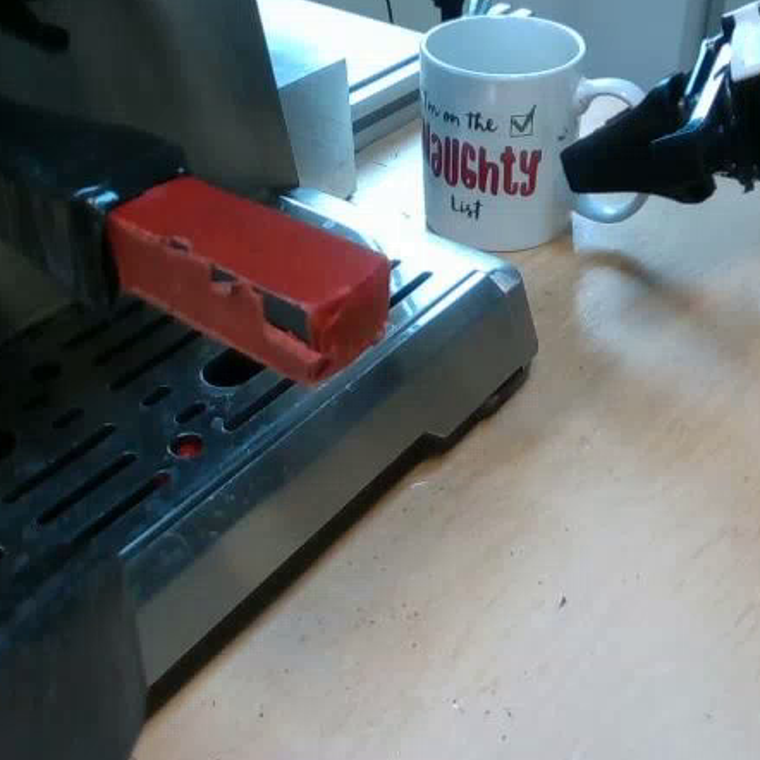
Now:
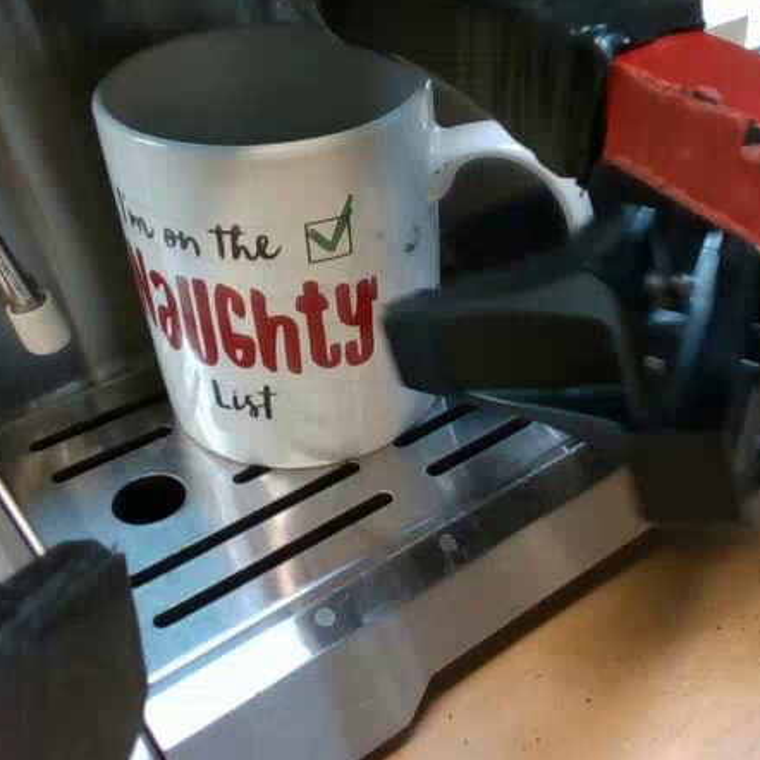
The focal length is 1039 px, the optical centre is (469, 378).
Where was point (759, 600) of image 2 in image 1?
[405, 590]
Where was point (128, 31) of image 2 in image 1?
out of view
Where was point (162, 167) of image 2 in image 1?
out of view
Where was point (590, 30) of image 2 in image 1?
[84, 193]
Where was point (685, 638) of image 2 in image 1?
[344, 638]
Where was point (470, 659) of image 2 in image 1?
[149, 704]
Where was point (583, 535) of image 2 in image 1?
[235, 570]
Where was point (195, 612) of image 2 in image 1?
out of view
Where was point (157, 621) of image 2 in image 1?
out of view
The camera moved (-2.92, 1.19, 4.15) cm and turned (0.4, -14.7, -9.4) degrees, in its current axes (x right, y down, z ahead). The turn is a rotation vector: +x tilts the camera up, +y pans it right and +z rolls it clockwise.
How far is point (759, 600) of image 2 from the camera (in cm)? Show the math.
In image 1: (405, 590)
Lens distortion: small
Corrected for the turn = (405, 590) rotated by (-0.4, 14.7, 9.4) degrees = (638, 609)
Disparity in x = 638 − 759 = -121 px
Pixels from centre = 638 − 469 = 169 px
Depth = (focal length × move right − pixels from centre × move ahead) / disparity = (1039 × (-2.92) − 169 × 4.15) / (-121) = (-3033.88 − 701.35) / (-121) = -3735.23 / (-121) = 30.9 cm
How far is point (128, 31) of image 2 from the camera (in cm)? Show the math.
In image 1: out of view, so can't triangulate
Estimated depth ≈ 27.4 cm
